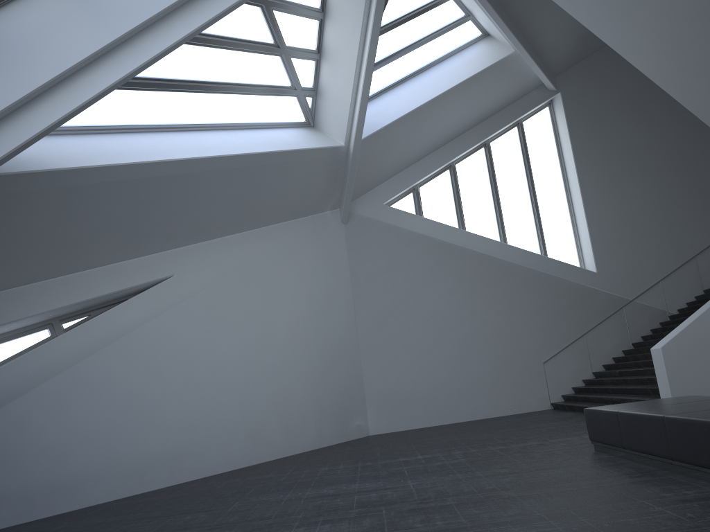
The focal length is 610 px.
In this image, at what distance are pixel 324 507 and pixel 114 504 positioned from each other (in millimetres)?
3903

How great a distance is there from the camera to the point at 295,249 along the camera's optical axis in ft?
47.7

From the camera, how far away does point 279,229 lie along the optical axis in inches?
562

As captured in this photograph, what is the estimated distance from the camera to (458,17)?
1632 cm

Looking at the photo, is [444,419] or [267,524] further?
[444,419]

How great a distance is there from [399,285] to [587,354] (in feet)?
19.5

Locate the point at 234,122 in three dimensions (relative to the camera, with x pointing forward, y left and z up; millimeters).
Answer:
(12749, 2509, 2969)

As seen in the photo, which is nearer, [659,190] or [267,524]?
[267,524]

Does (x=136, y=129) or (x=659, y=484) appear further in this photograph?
(x=136, y=129)

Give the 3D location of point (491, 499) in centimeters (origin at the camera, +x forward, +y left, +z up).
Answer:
(597, -133, -227)

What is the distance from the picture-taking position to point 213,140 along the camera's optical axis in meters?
11.8

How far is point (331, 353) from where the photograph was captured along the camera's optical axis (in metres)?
14.9

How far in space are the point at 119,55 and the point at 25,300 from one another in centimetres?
385

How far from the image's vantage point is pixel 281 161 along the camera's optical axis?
12978 millimetres

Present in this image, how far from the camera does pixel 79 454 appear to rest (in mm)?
8986

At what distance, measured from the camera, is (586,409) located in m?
8.33

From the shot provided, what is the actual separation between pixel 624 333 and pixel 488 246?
486 cm

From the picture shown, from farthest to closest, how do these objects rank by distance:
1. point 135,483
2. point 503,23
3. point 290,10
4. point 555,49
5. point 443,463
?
point 555,49
point 503,23
point 290,10
point 135,483
point 443,463

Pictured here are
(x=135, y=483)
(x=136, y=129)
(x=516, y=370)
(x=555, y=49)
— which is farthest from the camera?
(x=555, y=49)

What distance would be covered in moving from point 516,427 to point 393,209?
685 centimetres

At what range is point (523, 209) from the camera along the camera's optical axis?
1888cm

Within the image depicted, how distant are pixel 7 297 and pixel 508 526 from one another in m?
7.61

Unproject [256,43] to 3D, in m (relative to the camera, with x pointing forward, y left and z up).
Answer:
(11.96, 1.91, 4.32)
